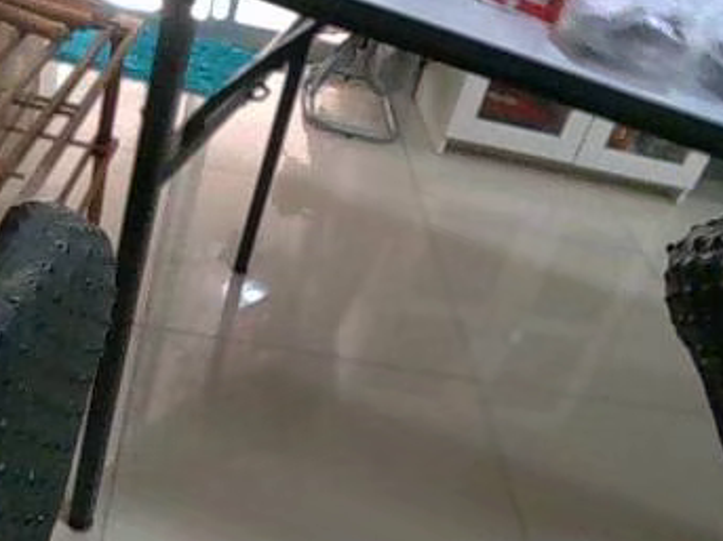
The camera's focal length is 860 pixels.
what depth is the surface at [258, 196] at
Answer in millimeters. ~1305 mm.
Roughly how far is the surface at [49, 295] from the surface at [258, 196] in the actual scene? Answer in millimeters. ~1235 mm.
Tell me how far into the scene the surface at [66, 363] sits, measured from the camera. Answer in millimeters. ~85 mm.
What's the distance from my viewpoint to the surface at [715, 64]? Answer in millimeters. ~635 mm.
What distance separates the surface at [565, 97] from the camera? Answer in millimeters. ~598 mm.
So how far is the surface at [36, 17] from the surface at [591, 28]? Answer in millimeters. ~646 mm.
